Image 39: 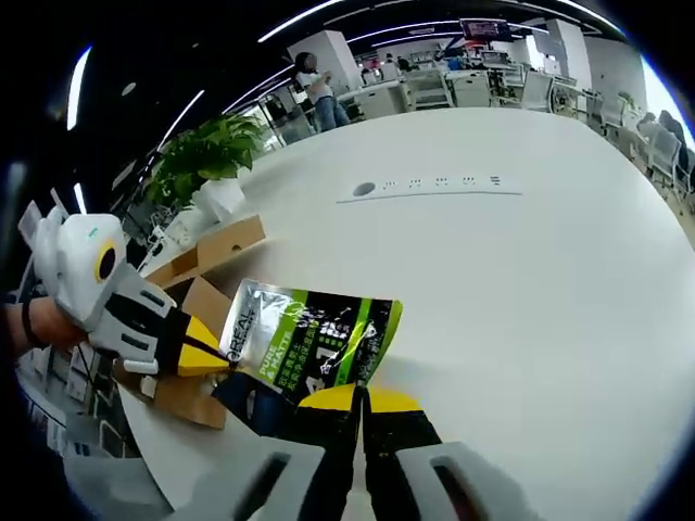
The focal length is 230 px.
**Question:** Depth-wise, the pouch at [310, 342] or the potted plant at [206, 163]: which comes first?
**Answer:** pouch

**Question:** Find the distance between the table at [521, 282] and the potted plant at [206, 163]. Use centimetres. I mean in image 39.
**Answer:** 65.4

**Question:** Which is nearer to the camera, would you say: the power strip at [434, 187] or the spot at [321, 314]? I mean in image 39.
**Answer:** spot at [321, 314]

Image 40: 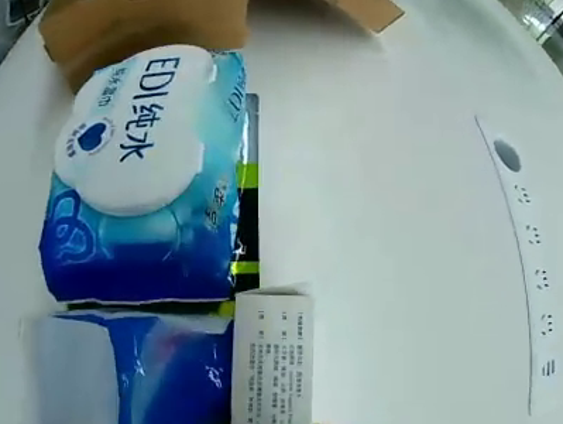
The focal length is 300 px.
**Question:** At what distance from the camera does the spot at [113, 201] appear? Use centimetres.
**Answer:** 10.0

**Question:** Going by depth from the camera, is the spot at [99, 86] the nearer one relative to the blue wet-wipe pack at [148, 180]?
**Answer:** no

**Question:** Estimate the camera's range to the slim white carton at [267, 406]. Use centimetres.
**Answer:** 8.2

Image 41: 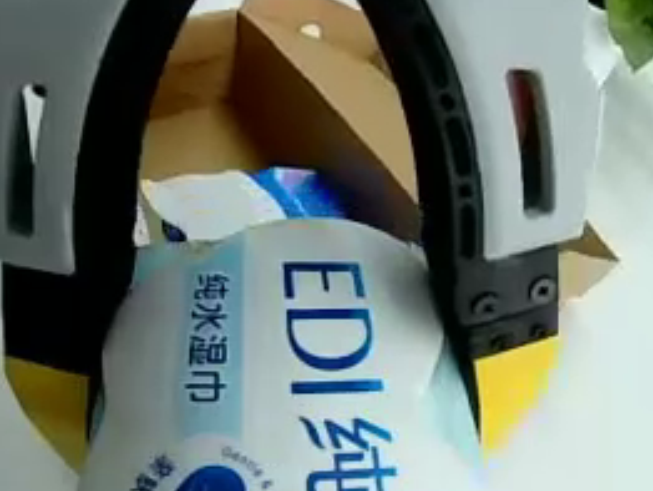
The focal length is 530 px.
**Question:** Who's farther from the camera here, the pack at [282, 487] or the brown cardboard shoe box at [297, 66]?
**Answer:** brown cardboard shoe box

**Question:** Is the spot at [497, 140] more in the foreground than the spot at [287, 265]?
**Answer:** yes

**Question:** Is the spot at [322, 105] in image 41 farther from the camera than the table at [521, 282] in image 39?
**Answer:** yes

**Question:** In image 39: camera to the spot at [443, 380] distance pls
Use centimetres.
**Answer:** 15.2

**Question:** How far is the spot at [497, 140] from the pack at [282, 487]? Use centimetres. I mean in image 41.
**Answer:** 6.4

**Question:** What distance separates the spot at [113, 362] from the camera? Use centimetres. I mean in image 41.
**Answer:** 9.4

